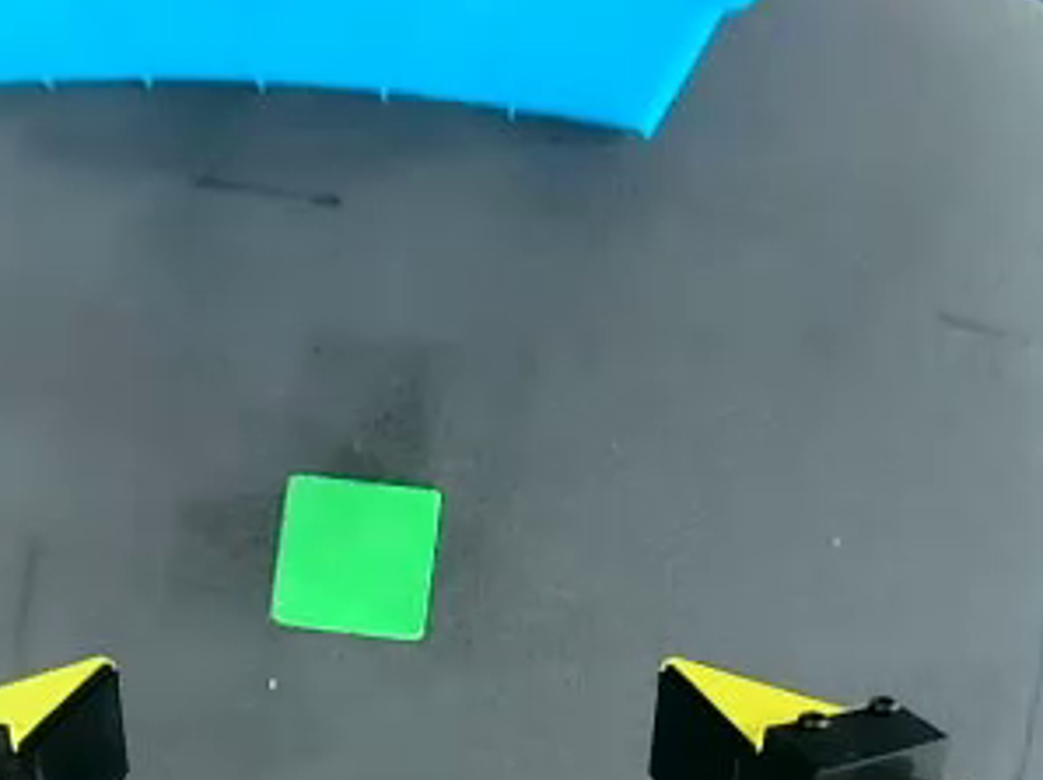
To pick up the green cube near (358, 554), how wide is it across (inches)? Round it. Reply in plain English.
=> The width across the green cube near (358, 554) works out to 1 inch.
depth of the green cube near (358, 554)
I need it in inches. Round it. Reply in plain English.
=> The green cube near (358, 554) sits 5 inches from the camera.
